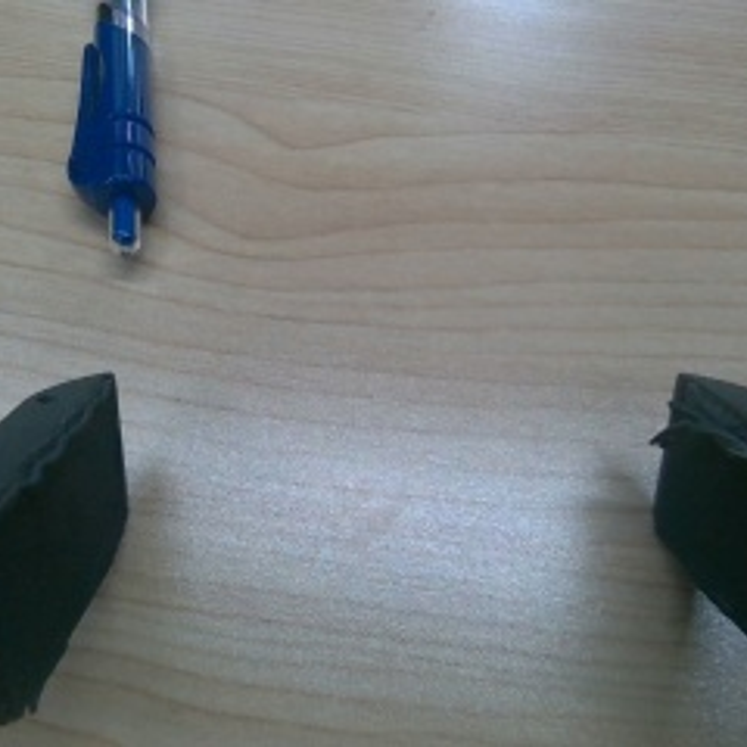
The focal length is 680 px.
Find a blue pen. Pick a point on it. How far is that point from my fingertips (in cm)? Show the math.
Where the fingertips would meet: at (385, 412), depth ≈ 11.2 cm
Blue pen: at (110, 163), depth ≈ 12.5 cm
Forward = object depth - fingertip depth = 12.5 - 11.2 = 1.3 cm
Right of the fingertips ≈ -5.0 cm
Down from the fingertips ≈ -4.5 cm
Straight-line distance = sqrt(forward^2 + right^2 + down^2) = sqrt(1.3^2 + (-5.0)^2 + (-4.5)^2) = 6.9 cm
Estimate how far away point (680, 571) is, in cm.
10.2
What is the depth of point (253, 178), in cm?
13.6
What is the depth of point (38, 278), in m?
0.12
